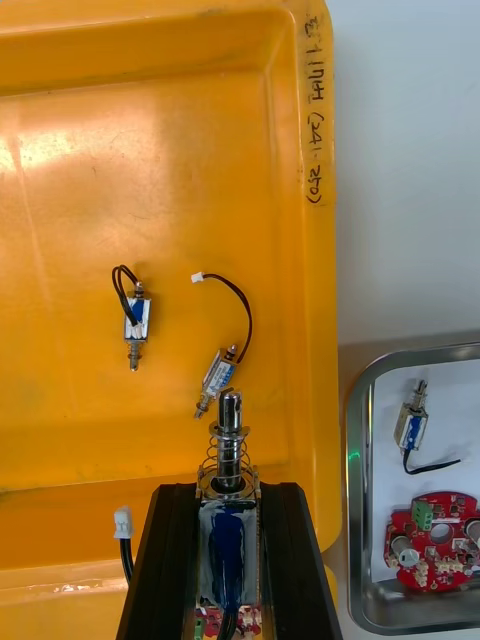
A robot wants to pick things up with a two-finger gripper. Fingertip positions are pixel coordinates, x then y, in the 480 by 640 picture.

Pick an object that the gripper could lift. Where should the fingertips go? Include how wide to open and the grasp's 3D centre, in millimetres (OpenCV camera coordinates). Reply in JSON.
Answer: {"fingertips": [[383, 418], [430, 424]], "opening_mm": 38, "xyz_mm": [131, 83, 290]}

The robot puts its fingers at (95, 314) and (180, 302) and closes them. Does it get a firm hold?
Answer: Yes

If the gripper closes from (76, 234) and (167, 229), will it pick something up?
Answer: No

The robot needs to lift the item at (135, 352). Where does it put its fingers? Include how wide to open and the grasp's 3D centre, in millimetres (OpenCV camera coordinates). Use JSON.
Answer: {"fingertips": [[107, 318], [170, 316]], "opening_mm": 40, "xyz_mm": [-59, 5, 253]}

